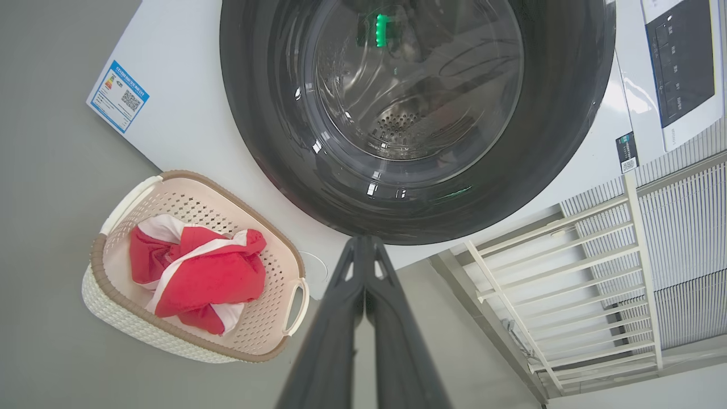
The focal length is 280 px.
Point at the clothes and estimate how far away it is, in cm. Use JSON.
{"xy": [209, 278], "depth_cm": 37.6}
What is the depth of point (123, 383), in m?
0.351
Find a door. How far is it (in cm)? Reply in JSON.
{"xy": [568, 114], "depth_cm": 33.8}
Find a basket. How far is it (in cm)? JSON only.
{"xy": [108, 307], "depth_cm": 28.5}
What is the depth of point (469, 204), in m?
0.427
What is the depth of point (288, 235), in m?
0.561
